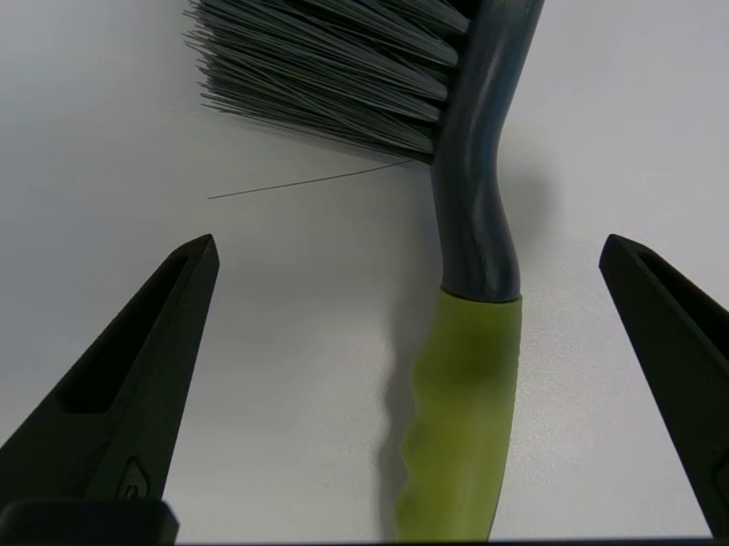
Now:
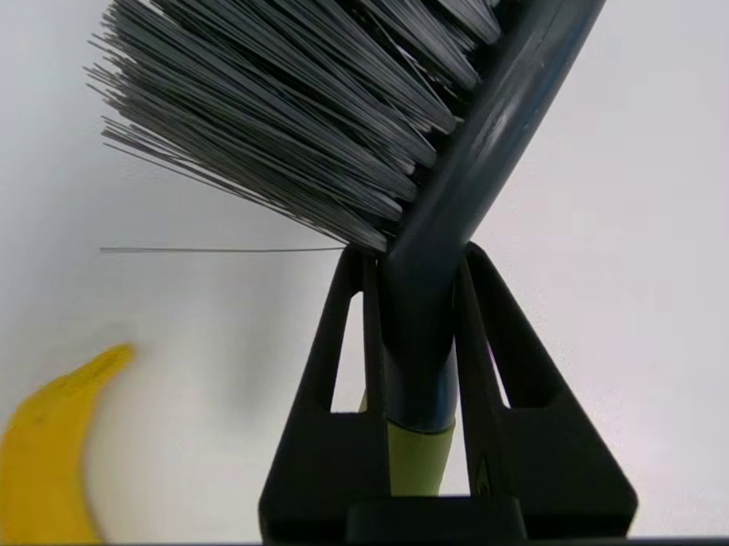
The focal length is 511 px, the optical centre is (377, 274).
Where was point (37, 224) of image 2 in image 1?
out of view
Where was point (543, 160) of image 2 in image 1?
hidden
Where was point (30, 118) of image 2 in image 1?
out of view
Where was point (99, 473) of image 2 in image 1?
out of view
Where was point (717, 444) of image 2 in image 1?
out of view
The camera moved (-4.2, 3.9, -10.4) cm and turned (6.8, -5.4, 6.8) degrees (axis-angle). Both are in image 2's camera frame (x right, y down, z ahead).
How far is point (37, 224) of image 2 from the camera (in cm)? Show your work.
In image 1: out of view, so can't triangulate
Depth by eye ≈ 27.6 cm
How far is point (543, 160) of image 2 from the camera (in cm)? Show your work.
In image 1: hidden, so can't triangulate
Depth by eye ≈ 25.5 cm
